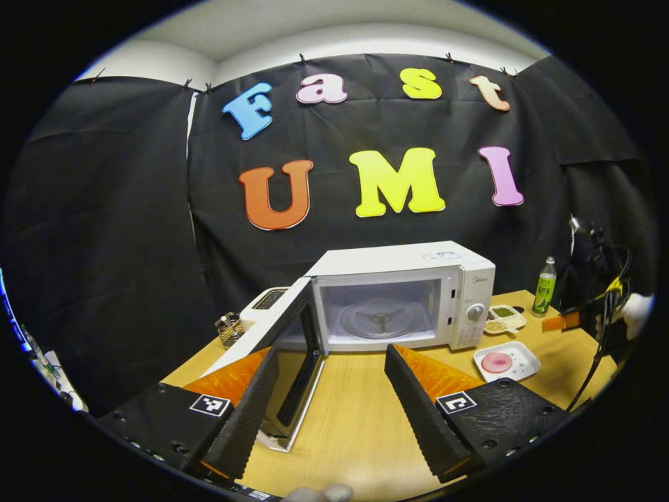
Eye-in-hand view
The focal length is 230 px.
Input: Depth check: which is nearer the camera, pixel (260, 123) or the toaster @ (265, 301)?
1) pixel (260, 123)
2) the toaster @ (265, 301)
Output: 2
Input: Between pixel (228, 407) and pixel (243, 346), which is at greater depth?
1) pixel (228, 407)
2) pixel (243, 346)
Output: 2
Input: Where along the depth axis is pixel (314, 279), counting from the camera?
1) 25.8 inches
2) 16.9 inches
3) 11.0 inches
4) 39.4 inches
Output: 2
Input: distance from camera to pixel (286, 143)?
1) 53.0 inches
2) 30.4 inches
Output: 2
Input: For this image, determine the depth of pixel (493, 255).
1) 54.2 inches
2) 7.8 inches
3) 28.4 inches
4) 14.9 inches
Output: 3
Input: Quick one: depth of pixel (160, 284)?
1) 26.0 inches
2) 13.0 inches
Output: 1
